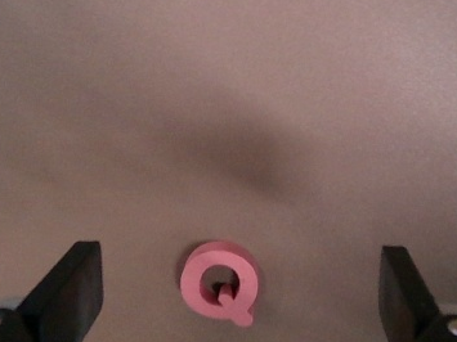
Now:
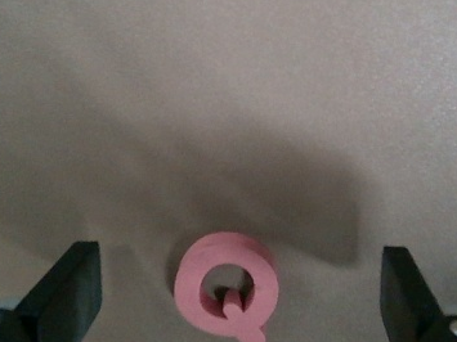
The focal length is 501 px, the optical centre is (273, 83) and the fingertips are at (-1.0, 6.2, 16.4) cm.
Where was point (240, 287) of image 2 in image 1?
[232, 282]
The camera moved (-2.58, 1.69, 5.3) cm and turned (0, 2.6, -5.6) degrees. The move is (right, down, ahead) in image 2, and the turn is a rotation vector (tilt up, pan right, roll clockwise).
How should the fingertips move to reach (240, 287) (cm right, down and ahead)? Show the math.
Same point in image 1: (232, 282)
Lens distortion: small
Corrected for the turn = (232, 282) rotated by (0, -2.6, 5.6) degrees = (190, 277)
Disparity in x = 190 − 240 = -50 px
Pixels from centre = 190 − 273 = -83 px
Depth = (focal length × move right − pixels from centre × move ahead) ÷ disparity = (501 × (-2.58) − (-83) × 5.3) ÷ (-50) = (-1292.58 − (-439.9)) ÷ (-50) = -852.68 ÷ (-50) = 17.1 cm
Right of the camera = (x − centre x) × depth ÷ focal length = (240 − 273) × 17.1 ÷ 501 = -1.1 cm
Down from the camera = (y − centre y) × depth ÷ focal length = (287 − 83) × 17.1 ÷ 501 = 7.0 cm
Offset = (right, down, depth) − fingertips = (-1.1, 7.0, 17.1) − (-1.0, 6.2, 16.4) = (-0.1, 0.8, 0.7) cm
Would the fingertips close on that exact spot? maybe
